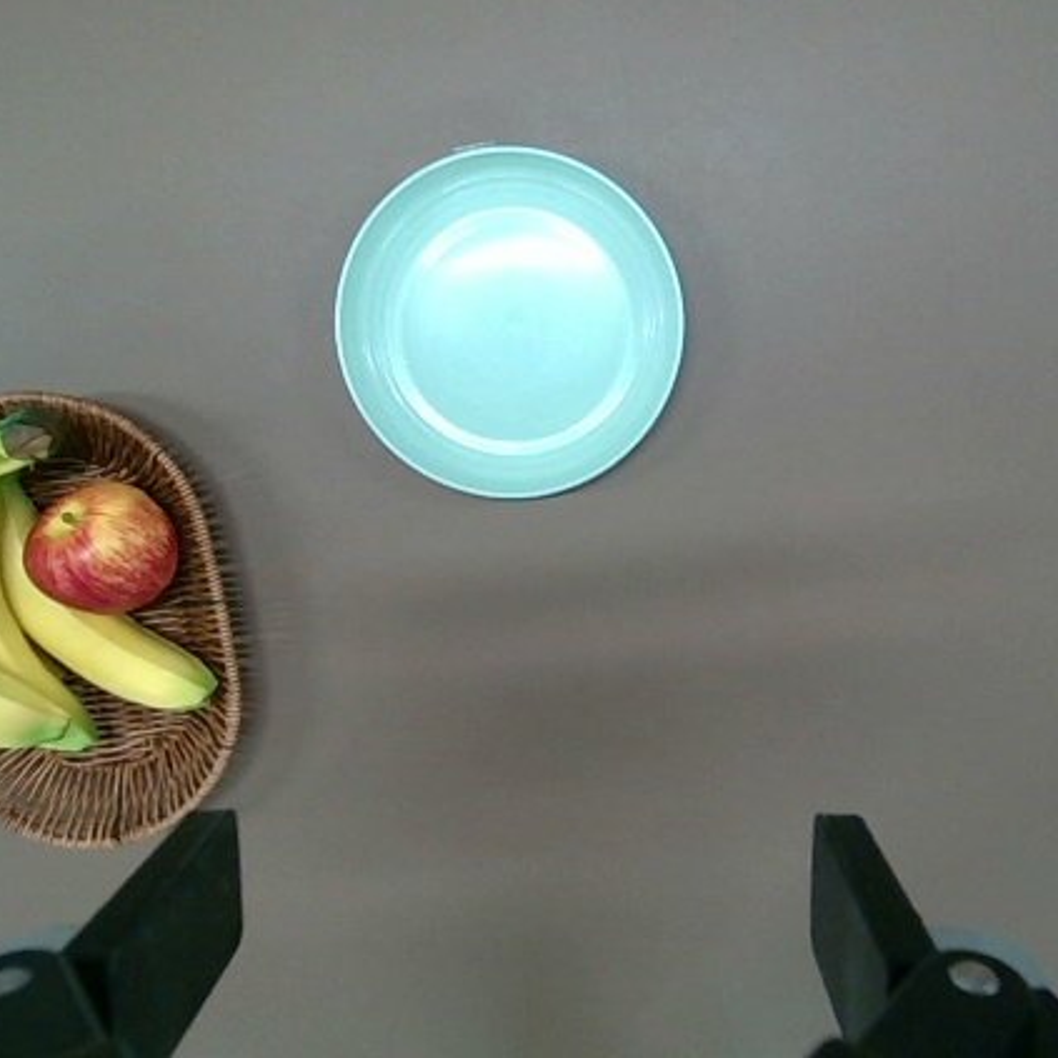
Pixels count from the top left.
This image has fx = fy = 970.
[request] If the brown wicker basket at (151, 764) is the target, which direction of camera turn would worsen the aim, left or right?
[reply] Right.
[request] Which side edge, left or right, would the brown wicker basket at (151, 764) leave the frame through if it took the longest horizontal path out?
[reply] Right.
